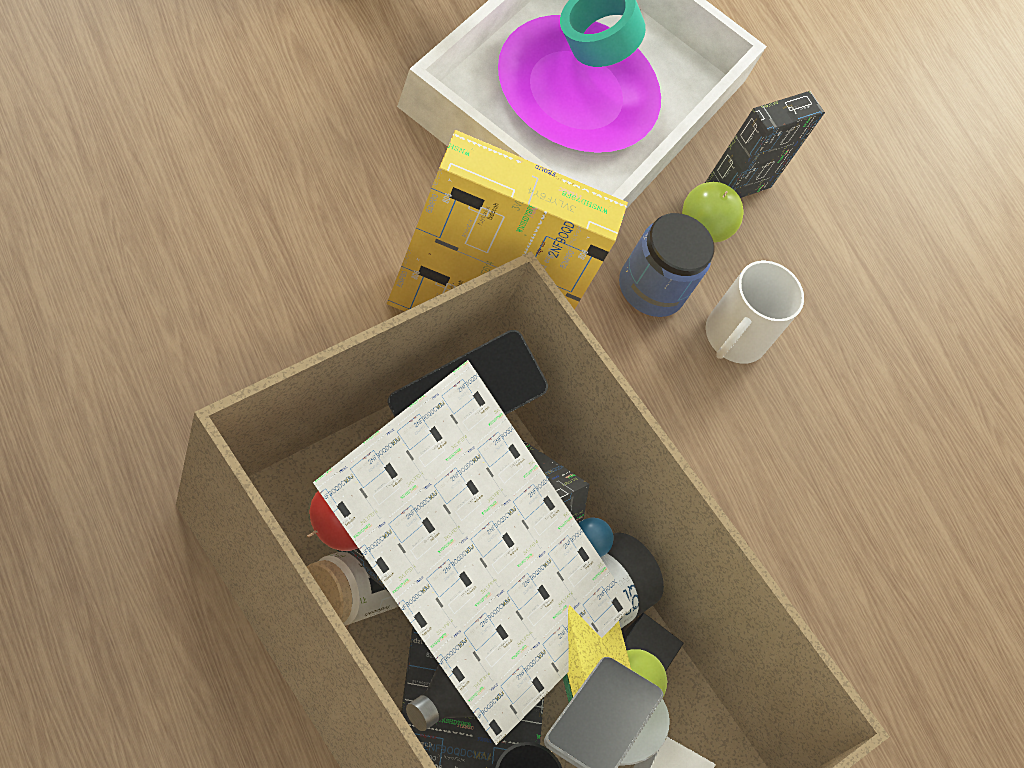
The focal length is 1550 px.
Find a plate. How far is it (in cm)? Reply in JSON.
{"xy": [577, 90], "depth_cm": 201.8}
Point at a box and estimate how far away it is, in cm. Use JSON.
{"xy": [504, 224], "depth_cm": 160.9}
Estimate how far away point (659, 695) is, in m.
1.469
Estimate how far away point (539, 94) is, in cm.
199.7
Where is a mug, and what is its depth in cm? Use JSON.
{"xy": [745, 325], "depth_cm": 180.6}
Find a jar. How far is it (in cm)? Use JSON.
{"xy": [667, 264], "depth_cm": 179.8}
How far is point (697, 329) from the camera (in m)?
1.899
